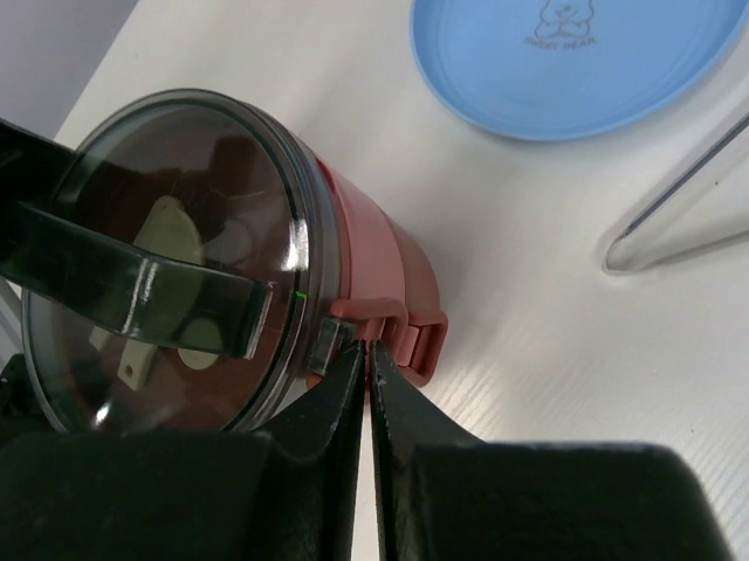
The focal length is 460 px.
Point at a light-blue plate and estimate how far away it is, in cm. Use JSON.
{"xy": [529, 69], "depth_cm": 30.3}
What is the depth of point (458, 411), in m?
0.29
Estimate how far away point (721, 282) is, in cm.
25.1
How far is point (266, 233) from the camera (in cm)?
16.3
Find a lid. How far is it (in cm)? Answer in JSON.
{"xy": [193, 178], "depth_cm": 18.0}
